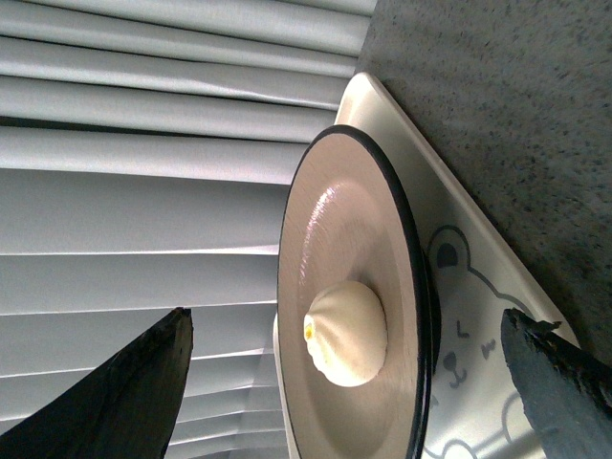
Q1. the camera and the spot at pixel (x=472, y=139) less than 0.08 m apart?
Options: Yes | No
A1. No

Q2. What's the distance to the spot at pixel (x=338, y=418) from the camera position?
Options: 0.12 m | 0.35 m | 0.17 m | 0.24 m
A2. 0.24 m

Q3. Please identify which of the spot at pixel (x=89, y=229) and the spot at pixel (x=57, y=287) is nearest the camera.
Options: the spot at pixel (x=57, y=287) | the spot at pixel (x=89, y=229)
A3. the spot at pixel (x=89, y=229)

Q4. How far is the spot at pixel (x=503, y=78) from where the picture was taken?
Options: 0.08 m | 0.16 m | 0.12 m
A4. 0.16 m

